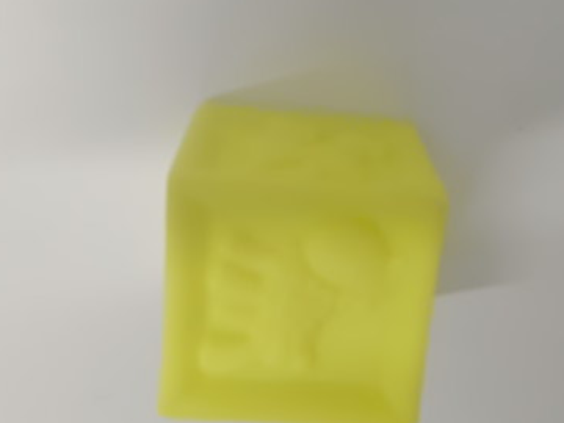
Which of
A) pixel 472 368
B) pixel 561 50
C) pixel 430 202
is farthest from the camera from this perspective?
pixel 472 368

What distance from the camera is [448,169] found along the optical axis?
20.4cm

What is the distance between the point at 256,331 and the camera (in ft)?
0.511

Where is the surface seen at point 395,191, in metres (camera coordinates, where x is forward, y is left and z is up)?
(0.151, -0.022, 0.004)

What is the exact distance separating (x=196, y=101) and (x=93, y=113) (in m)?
0.027

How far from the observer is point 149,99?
7.86 inches

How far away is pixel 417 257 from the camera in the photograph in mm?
153

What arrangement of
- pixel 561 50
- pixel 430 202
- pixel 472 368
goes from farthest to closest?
pixel 472 368 → pixel 561 50 → pixel 430 202

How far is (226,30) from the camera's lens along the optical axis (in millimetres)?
193

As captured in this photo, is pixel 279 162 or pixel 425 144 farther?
pixel 425 144

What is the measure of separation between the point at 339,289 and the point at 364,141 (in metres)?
0.040

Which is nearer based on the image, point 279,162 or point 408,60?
point 279,162

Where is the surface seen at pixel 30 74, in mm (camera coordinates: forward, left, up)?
(198, 63, 34)

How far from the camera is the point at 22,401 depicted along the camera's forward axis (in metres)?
0.231

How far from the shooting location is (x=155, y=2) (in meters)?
0.191

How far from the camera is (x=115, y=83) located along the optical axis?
7.81 inches

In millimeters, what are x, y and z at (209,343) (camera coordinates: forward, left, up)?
(156, 14, -26)

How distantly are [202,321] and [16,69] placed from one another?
0.088m

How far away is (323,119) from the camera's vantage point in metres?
0.193

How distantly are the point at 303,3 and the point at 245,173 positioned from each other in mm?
60

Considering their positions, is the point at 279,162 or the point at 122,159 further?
the point at 122,159

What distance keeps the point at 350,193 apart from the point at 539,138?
0.074m

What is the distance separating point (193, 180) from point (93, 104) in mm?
65
